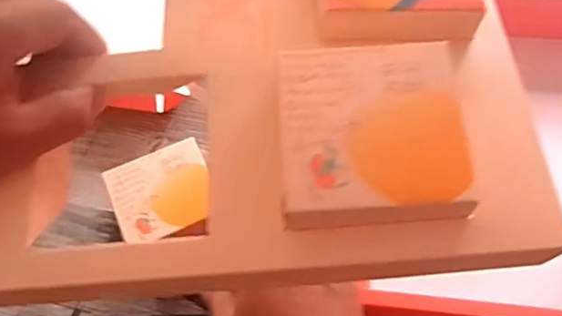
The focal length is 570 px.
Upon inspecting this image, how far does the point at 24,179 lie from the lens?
0.28 m

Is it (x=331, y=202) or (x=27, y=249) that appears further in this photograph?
(x=27, y=249)

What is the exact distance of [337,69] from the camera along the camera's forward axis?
276mm

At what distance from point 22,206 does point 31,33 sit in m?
0.08

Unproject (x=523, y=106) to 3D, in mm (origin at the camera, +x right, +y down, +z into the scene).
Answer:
(125, -27, 292)

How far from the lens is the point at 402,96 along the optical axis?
26.9 cm

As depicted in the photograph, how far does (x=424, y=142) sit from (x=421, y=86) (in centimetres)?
3.0

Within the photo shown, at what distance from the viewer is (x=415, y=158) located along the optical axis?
0.833 ft

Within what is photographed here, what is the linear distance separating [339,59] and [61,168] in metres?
0.15

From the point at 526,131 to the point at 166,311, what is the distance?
326mm

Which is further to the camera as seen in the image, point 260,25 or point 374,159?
point 260,25

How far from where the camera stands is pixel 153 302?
0.48 meters

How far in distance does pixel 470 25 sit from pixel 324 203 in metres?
0.13

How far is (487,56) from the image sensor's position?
12.10 inches

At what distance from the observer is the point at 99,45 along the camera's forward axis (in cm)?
30.9

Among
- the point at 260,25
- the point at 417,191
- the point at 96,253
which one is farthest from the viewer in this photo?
the point at 260,25

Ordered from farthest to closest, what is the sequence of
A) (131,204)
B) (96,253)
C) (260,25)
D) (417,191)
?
1. (131,204)
2. (260,25)
3. (96,253)
4. (417,191)

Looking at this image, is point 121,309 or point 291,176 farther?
point 121,309

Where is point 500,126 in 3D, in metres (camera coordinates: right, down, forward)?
(0.111, -0.016, 0.285)

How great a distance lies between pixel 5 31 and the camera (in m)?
0.26

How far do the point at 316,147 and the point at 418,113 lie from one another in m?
0.05

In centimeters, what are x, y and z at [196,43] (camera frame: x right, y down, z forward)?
(-4.6, -6.3, 31.2)

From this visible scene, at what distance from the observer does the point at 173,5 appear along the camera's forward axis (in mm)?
321
